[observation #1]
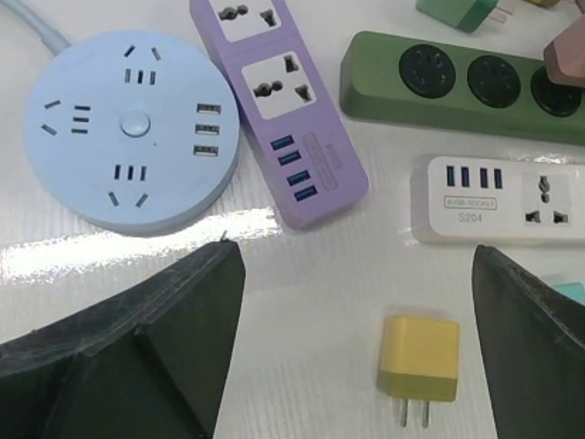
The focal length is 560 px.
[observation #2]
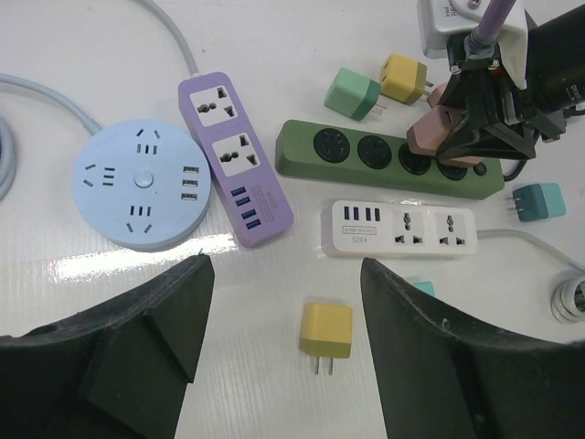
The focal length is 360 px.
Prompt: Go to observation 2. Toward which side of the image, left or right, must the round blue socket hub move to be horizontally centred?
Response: right

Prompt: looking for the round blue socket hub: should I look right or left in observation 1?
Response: left

